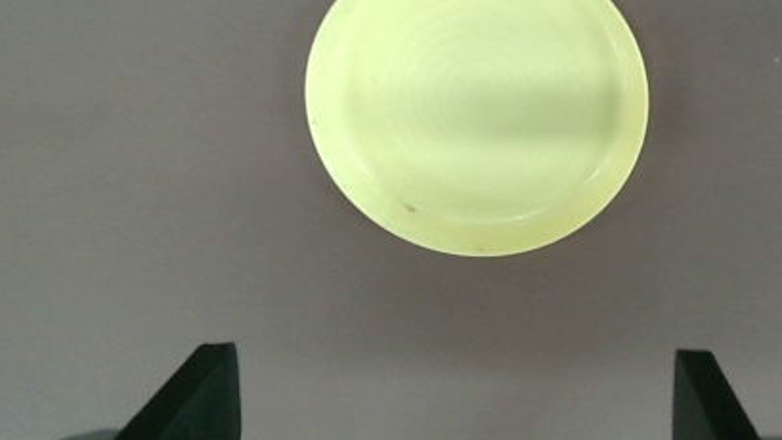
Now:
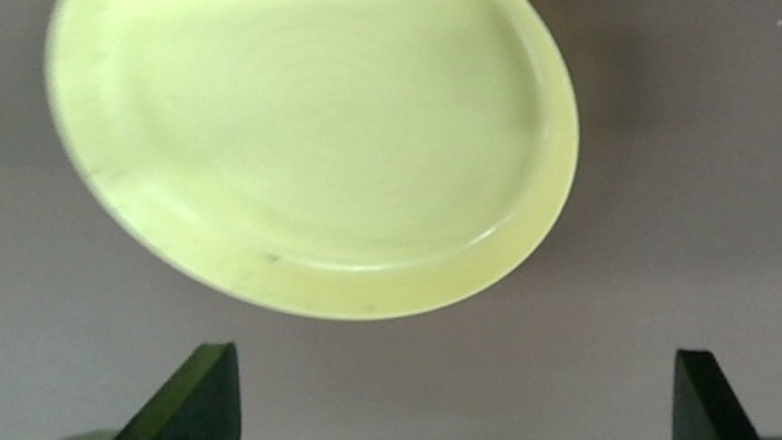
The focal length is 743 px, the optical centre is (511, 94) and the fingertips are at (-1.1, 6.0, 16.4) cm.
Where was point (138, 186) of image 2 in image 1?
[336, 139]
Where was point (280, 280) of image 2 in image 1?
[415, 224]
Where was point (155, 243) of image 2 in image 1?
[341, 184]
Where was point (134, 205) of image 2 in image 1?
[331, 153]
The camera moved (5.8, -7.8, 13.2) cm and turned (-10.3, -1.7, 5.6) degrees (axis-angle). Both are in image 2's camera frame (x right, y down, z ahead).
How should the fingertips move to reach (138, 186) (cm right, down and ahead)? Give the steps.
In image 1: (336, 139)
Lens distortion: small
Without the rotation = (336, 139) rotated by (10.3, 1.7, -5.6) degrees = (357, 21)
Shift in x = 357 - 138 = 219 px
Pixels from centre = 357 - 511 = -154 px
Depth = (focal length * move right - pixels from centre * move ahead) / shift = (743 * 5.8 - (-154) * 13.2) / 219 = (4309.4 - (-2032.8)) / 219 = 6342.2 / 219 = 29.0 cm
Right of the camera = (x - centre x) * depth / focal length = (138 - 511) * 29.0 / 743 = -14.6 cm
Down from the camera = (y - centre y) * depth / focal length = (186 - 94) * 29.0 / 743 = 3.6 cm
From the fingertips = (right, down, depth) - fingertips = (-14.6, 3.6, 29.0) - (-1.1, 6.0, 16.4) = (-13.5, -2.4, 12.6) cm
Would the fingertips close on that exact spot? no
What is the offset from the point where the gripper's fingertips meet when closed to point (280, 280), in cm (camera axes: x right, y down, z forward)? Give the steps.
In image 1: (415, 224)
Lens distortion: small
Without the rotation = (415, 224) rotated by (10.3, 1.7, -5.6) degrees = (445, 97)
Shift in y = 97 - 280 = -183 px
Pixels from centre = 97 - 94 = 3 px
Depth = (focal length * move down - pixels from centre * move ahead) / shift = (743 * (-7.8) - 3 * 13.2) / (-183) = (-5795.4 - 39.6) / (-183) = -5835 / (-183) = 31.9 cm
Right of the camera = (x - centre x) * depth / focal length = (280 - 511) * 31.9 / 743 = -9.9 cm
Down from the camera = (y - centre y) * depth / focal length = (280 - 94) * 31.9 / 743 = 8.0 cm
From the fingertips = (right, down, depth) - fingertips = (-9.9, 8.0, 31.9) - (-1.1, 6.0, 16.4) = (-8.8, 2.0, 15.5) cm
Would the fingertips close on that exact spot? no
